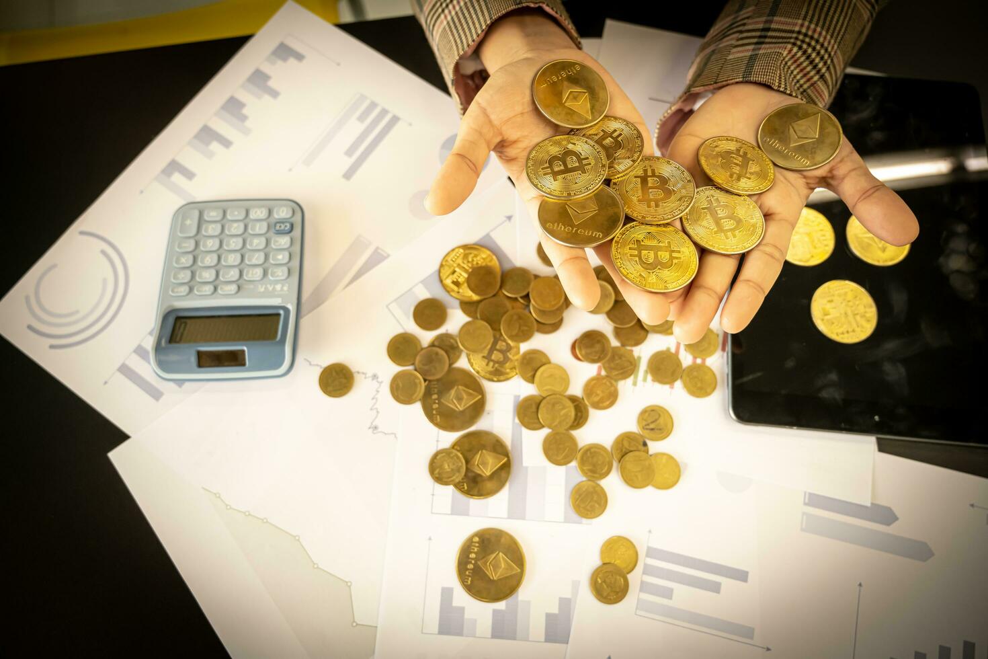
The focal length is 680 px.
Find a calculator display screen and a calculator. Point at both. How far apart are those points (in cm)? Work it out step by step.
Calculator display screen: pixel (225, 328), depth ≈ 36.9 cm
Calculator: pixel (230, 292), depth ≈ 37.8 cm
Difference in the image plane ≈ 2.0 cm
Depth difference = 37.8 − 36.9 = 0.9 cm
Distance = √(difference in the image plane² + depth difference²) = √(2.0² + 0.9²) = 2.2 cm
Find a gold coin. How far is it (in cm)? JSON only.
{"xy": [799, 136], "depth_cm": 34.7}
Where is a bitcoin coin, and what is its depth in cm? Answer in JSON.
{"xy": [655, 189], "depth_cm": 34.1}
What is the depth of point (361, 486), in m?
0.365
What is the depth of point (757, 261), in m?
0.330
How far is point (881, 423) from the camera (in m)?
0.365
